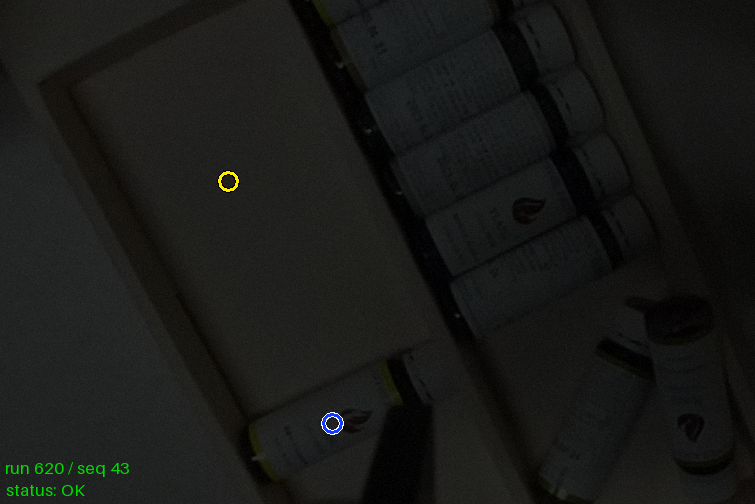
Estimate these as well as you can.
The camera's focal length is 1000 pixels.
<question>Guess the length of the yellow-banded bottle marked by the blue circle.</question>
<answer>7.4 cm.</answer>
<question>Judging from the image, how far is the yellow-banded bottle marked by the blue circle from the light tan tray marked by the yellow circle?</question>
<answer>9.5 cm.</answer>
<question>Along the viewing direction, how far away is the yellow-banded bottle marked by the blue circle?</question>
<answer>35.5 cm.</answer>
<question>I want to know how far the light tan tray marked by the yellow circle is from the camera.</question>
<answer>36.0 cm.</answer>
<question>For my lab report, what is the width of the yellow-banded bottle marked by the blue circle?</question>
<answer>2.3 cm.</answer>
